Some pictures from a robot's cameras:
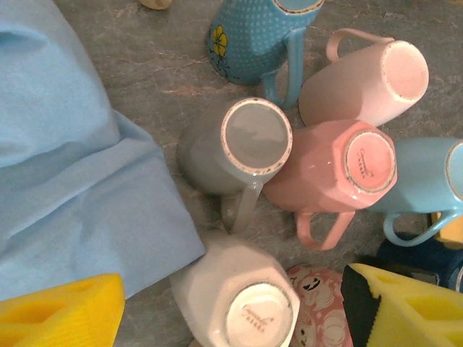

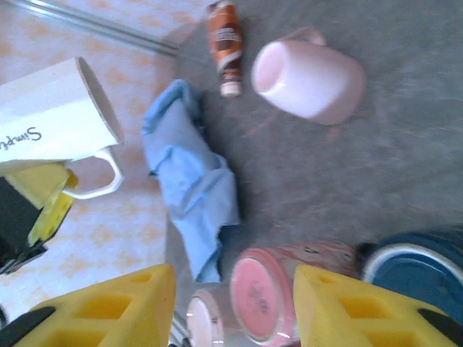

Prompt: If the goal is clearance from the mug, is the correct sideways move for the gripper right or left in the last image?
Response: left

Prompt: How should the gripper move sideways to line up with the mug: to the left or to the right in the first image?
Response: right

